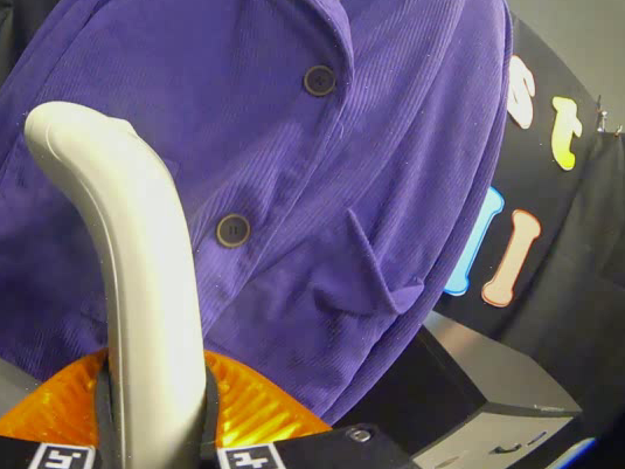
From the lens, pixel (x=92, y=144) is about 10.8 centimetres away.
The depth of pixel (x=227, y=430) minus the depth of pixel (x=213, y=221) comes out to -12.7 centimetres.
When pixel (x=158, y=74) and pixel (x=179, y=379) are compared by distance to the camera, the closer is pixel (x=179, y=379).
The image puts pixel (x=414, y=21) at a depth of 24.2 centimetres.
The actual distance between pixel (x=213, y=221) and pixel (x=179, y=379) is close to 13.0 centimetres.
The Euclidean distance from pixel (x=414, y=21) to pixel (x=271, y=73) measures 12.6 centimetres.
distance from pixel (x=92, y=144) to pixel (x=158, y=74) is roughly 14.4 centimetres
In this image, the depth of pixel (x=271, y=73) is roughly 22.8 centimetres.
